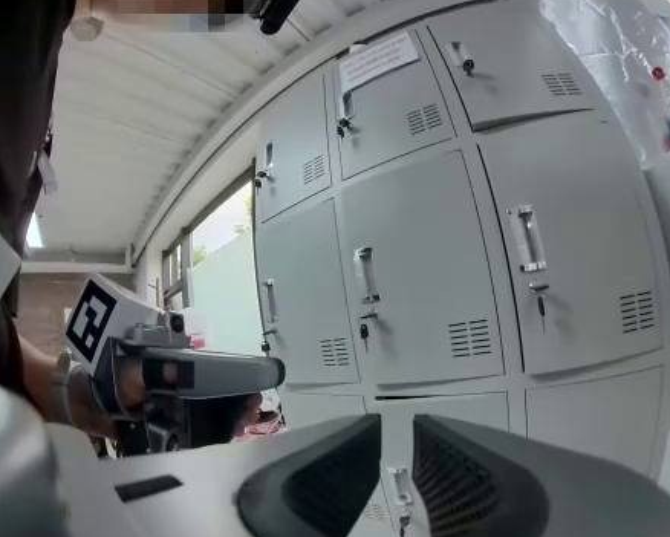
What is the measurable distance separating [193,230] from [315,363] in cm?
362.1

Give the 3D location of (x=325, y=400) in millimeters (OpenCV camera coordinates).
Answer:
(-35, 312, 506)

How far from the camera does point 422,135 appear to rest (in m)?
0.433

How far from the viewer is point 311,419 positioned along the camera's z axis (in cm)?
52.9

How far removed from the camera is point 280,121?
0.746 m

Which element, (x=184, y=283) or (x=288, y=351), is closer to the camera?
(x=288, y=351)

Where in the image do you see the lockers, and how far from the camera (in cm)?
(422, 294), 38.9 cm

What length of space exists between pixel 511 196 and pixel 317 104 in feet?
1.990

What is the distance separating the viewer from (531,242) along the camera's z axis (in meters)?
0.277

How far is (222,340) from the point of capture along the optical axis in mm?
2533

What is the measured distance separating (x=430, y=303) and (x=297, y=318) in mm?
332

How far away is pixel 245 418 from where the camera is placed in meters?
0.163

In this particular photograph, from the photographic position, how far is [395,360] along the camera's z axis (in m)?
0.402

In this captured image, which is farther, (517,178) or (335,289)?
(335,289)

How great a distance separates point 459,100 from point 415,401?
2.021 ft

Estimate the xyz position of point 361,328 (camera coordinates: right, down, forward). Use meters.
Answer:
(0.046, 0.107, 0.406)

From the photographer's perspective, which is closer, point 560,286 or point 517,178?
point 560,286

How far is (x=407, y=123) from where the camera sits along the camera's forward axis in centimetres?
45.9
